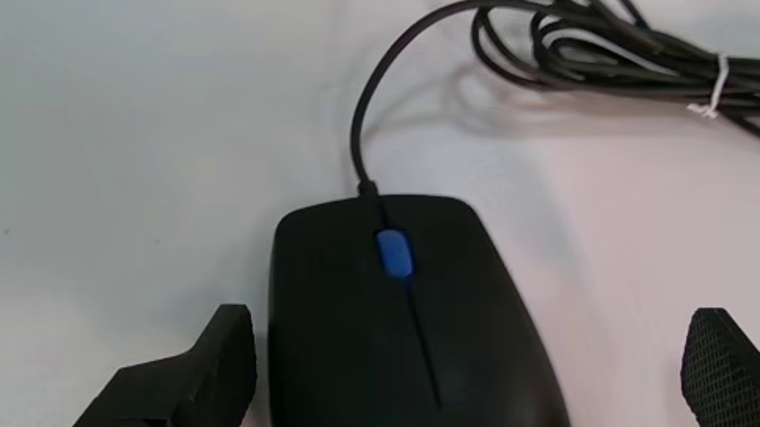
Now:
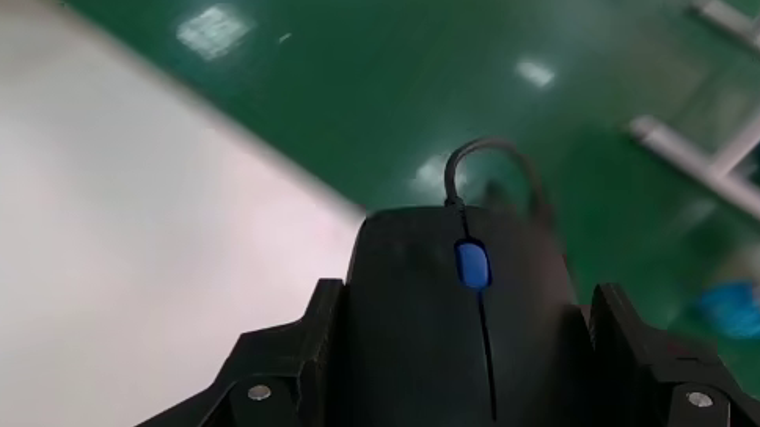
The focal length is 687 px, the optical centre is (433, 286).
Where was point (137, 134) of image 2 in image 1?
out of view
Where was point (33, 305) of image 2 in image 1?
out of view
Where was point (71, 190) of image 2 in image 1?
out of view
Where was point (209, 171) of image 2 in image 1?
out of view
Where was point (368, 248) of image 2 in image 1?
on the gripper
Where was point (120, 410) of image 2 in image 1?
[385, 33]
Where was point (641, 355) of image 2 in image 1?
on the gripper
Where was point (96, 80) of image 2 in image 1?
out of view
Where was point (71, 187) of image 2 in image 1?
out of view
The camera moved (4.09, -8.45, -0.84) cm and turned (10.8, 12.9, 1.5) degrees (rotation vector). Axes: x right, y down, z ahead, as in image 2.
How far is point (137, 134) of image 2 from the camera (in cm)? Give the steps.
In image 1: out of view, so can't triangulate
Depth by eye ≈ 32.3 cm
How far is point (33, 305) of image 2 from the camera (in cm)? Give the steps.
In image 1: out of view, so can't triangulate
Depth by eye ≈ 25.4 cm
